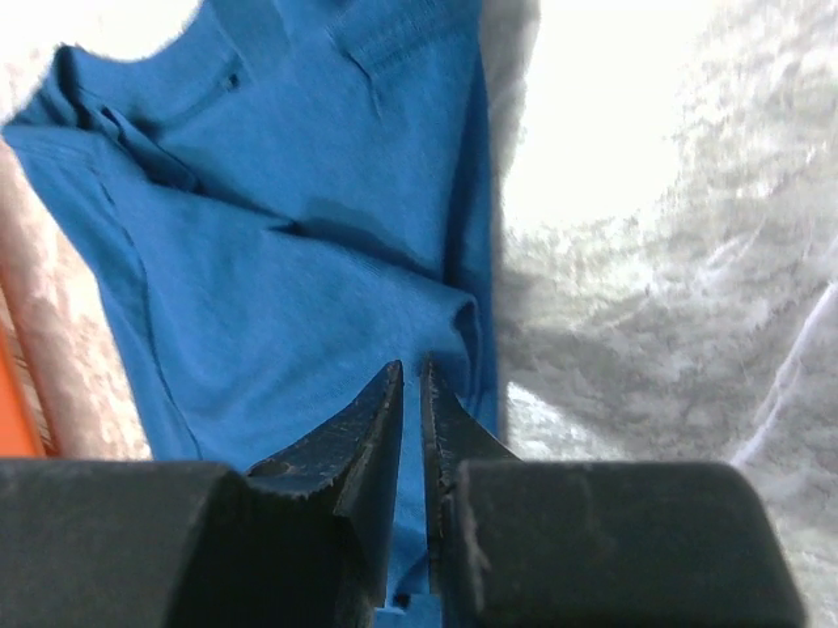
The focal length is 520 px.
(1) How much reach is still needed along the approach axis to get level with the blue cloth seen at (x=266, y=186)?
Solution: 2.5 inches
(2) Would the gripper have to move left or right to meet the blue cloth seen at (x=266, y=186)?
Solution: left
